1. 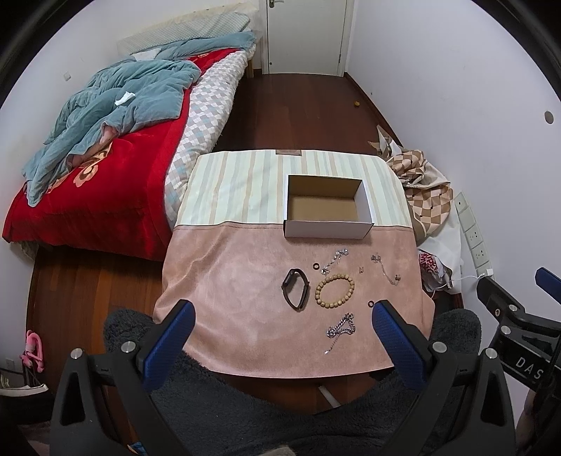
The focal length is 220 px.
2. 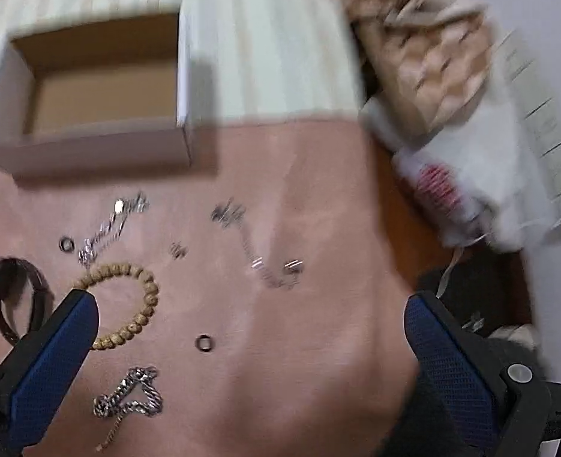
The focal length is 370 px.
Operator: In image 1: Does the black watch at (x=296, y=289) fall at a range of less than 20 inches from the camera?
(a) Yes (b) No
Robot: (a) Yes
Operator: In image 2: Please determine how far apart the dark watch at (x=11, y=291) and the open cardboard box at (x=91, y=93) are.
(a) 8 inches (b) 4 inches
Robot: (a) 8 inches
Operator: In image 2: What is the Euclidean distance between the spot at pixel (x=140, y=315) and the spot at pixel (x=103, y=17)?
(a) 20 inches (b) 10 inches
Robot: (b) 10 inches
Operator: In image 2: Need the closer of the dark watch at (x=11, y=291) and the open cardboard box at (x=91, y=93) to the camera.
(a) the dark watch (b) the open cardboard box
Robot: (a) the dark watch
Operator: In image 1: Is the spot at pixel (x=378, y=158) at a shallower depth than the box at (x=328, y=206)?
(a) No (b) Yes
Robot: (a) No
